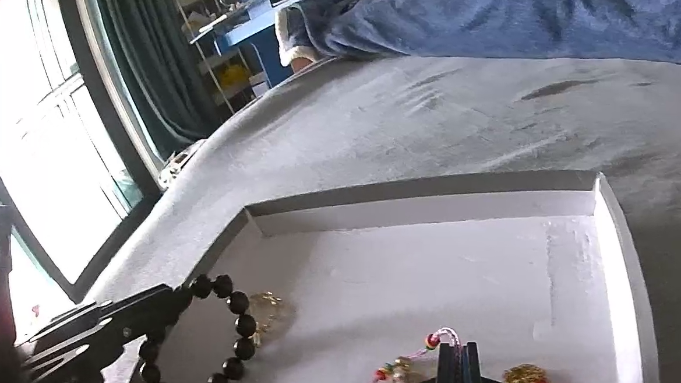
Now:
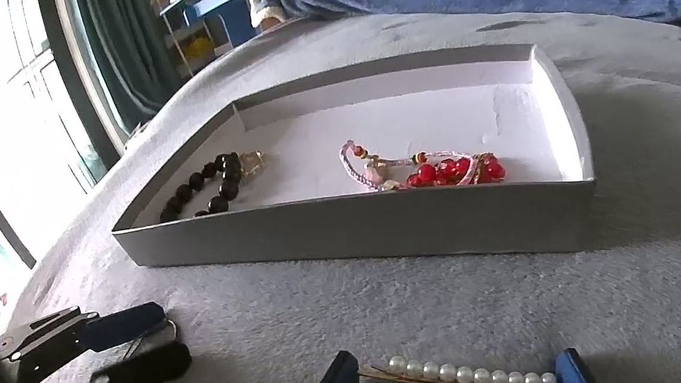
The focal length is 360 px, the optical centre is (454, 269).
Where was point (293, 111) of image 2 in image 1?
[316, 226]
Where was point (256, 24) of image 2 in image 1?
[286, 63]
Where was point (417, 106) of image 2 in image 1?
[457, 249]
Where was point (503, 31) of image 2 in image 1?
[553, 98]
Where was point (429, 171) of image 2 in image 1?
out of view
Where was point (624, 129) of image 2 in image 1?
out of view
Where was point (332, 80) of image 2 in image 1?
[355, 199]
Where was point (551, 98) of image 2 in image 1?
[620, 274]
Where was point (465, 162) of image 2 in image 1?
out of view
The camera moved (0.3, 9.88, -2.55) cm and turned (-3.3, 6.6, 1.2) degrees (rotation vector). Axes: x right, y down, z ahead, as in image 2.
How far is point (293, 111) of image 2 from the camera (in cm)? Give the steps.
In image 1: (316, 226)
Lens distortion: too large to triangulate
Estimated depth: about 28.7 cm
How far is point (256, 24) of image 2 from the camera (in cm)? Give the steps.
In image 1: (286, 63)
Lens distortion: too large to triangulate
Estimated depth: about 72.9 cm
